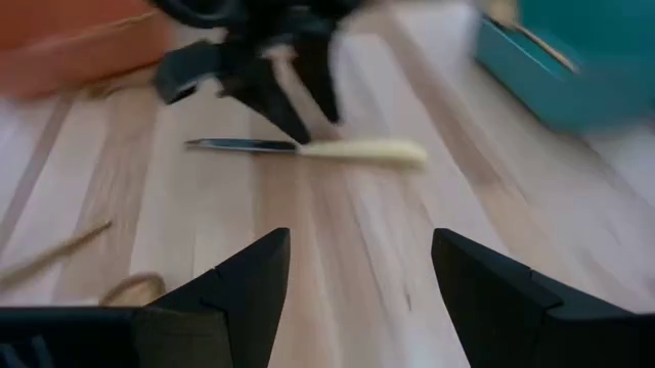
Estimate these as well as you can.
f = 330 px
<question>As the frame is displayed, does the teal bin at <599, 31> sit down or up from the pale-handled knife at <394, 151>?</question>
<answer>up</answer>
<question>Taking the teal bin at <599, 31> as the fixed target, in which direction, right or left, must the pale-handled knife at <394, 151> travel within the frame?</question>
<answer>right</answer>
